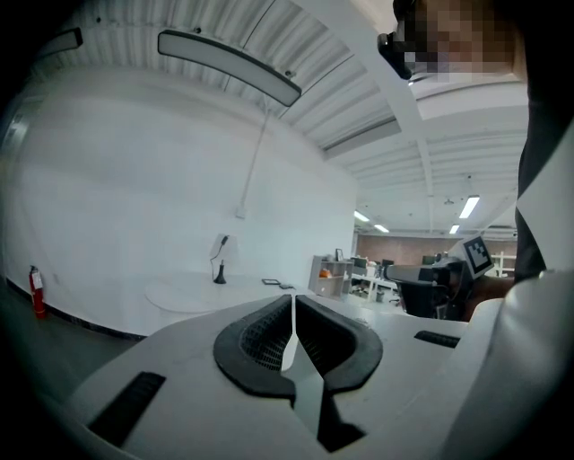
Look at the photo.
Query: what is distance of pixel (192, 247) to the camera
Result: 100 cm
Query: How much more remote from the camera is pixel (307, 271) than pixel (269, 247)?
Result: 31 cm
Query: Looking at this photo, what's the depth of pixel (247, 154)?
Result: 126 cm
